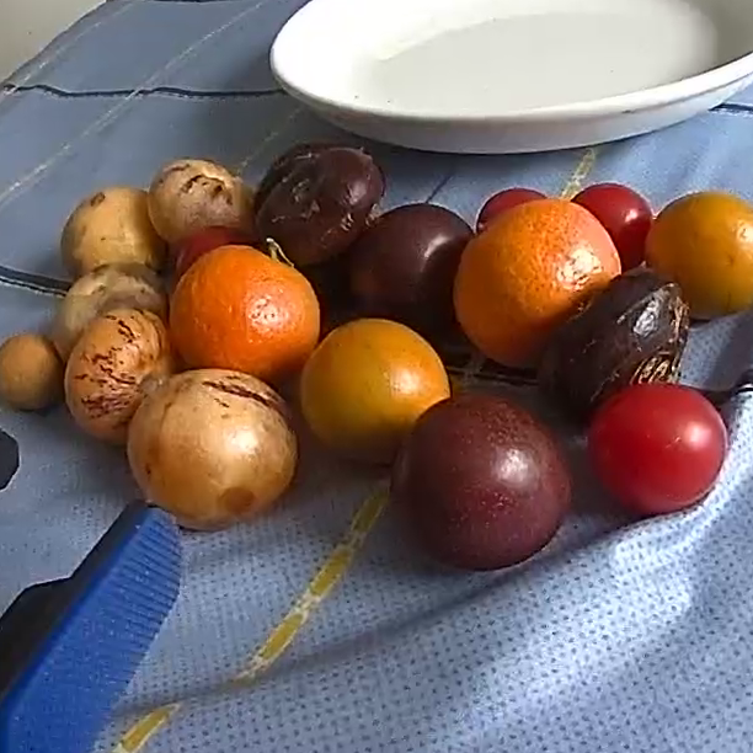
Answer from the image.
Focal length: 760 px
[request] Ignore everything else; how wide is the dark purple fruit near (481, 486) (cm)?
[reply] Around 3.6 cm, I'd say.
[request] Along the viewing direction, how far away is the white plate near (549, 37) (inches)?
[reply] It's roughly 14.9 in from the lens.
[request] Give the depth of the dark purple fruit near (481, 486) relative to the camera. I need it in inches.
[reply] Its depth is about 6.0 in.
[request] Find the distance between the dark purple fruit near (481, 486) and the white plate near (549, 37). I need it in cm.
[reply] It's about 28.5 cm.
